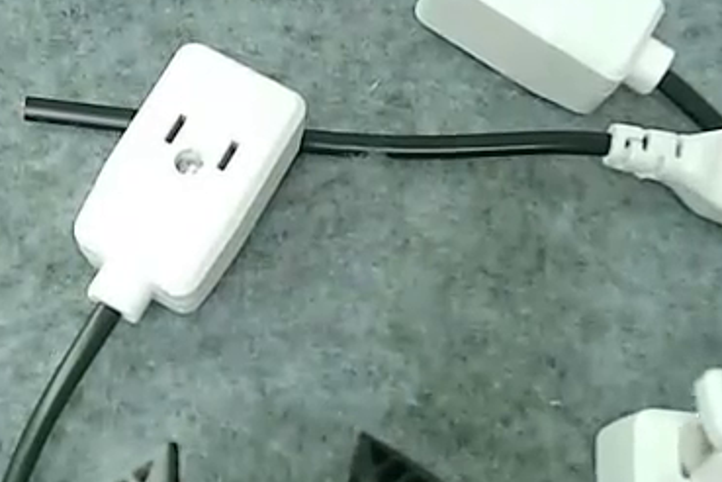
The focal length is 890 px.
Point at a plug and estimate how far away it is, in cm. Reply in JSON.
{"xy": [202, 155], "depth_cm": 15.5}
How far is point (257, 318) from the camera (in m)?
0.17
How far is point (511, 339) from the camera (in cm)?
17.0
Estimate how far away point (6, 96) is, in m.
0.17
